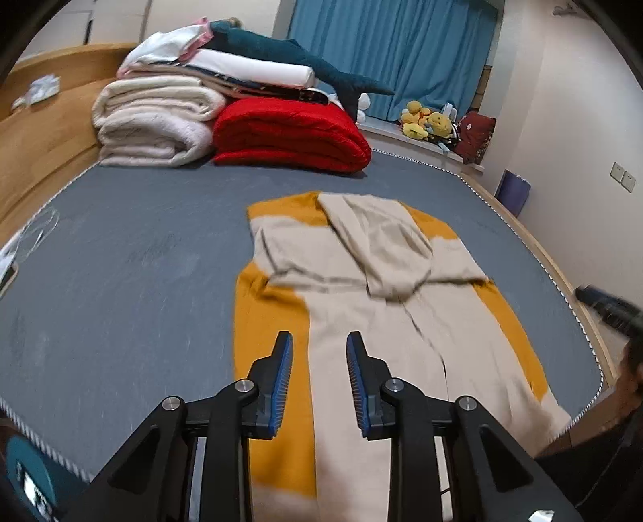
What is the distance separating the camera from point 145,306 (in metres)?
0.336

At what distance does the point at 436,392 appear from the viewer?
30.8 cm

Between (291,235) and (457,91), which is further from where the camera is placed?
(457,91)

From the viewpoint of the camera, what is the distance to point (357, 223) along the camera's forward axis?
55.2 centimetres

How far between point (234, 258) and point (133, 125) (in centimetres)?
76.1

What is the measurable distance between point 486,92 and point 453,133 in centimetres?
51.4

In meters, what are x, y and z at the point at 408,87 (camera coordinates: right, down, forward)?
(0.736, -1.551, 1.550)

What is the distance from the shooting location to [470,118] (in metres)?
1.226

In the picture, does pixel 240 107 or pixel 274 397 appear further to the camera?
pixel 240 107

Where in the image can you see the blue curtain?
(394, 52)

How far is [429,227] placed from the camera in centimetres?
68.2

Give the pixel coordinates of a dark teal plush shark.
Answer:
(281,52)

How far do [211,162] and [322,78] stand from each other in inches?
22.64

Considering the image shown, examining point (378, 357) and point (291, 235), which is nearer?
point (378, 357)

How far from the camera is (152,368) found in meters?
0.269

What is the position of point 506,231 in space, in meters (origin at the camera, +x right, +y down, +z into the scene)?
(0.879, -0.192, 0.920)

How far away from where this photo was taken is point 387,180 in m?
0.967

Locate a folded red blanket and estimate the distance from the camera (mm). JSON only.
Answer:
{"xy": [289, 137], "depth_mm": 755}

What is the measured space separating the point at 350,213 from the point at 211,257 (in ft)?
1.089

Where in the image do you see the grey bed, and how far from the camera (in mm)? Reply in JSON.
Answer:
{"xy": [133, 257], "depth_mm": 403}

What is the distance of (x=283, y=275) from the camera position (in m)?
0.425
